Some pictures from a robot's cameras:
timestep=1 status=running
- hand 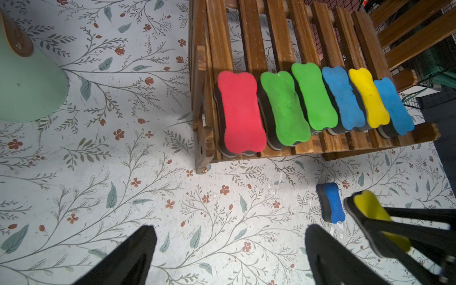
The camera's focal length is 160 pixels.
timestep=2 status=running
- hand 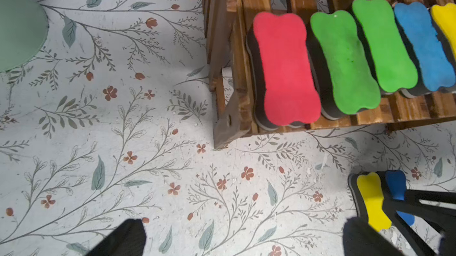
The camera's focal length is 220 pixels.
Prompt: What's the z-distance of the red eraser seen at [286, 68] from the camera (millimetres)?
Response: 131

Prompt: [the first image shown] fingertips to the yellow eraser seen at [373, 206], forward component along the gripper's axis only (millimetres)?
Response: 76

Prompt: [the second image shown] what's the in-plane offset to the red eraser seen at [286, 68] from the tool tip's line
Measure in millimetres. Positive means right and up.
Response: 28, 49

